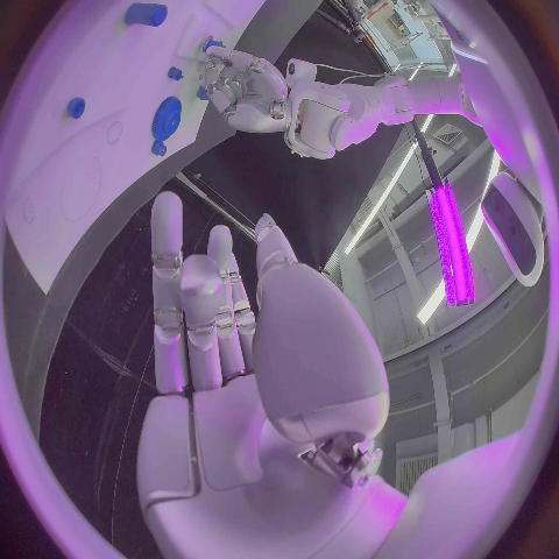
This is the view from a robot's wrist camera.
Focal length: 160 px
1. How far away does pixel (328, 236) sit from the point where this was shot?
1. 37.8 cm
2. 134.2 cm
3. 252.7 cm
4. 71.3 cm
2. 134.2 cm
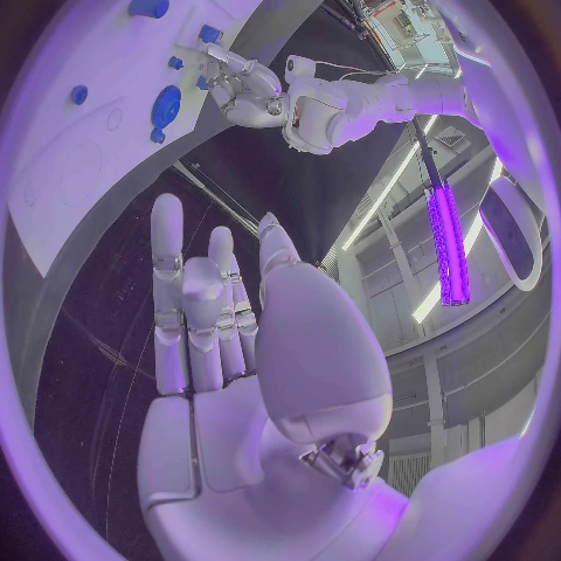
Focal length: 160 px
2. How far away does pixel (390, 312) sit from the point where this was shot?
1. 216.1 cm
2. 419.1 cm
1. 216.1 cm
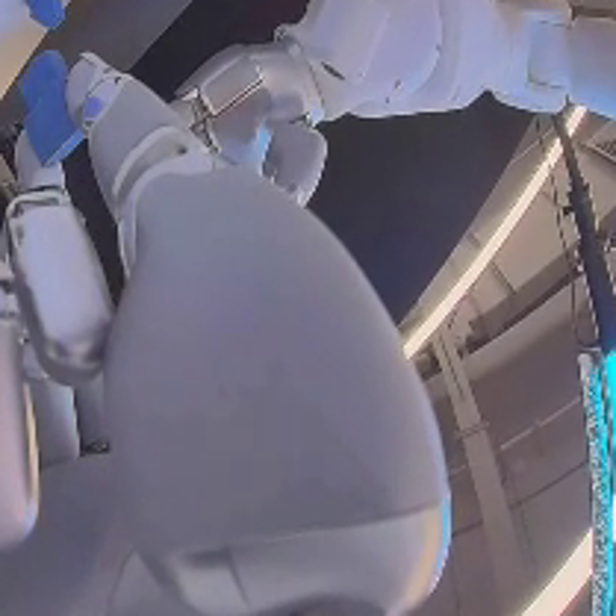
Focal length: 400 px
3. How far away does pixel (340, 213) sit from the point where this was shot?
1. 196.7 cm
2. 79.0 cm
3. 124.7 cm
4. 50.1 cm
3. 124.7 cm
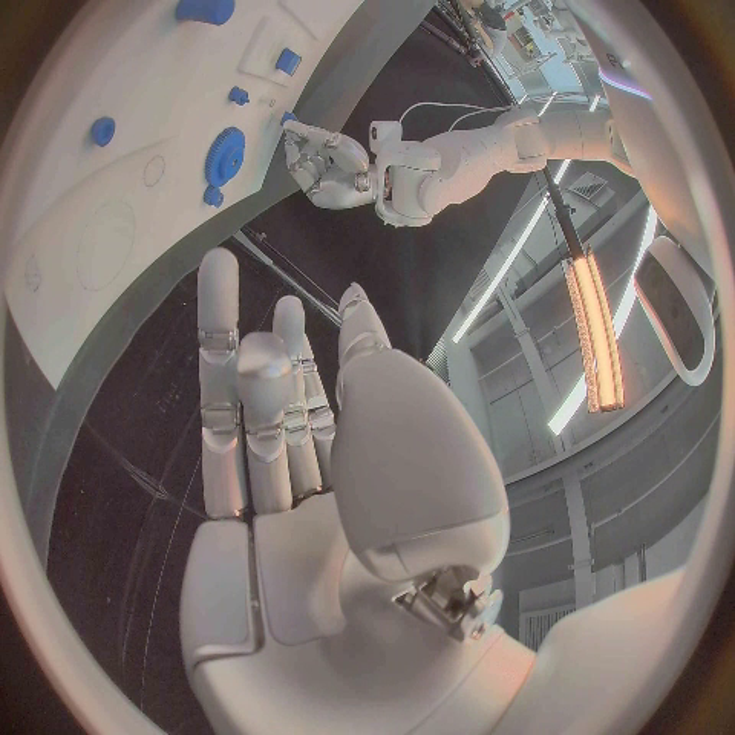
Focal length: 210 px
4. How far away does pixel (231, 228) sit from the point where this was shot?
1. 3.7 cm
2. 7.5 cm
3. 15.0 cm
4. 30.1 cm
4. 30.1 cm
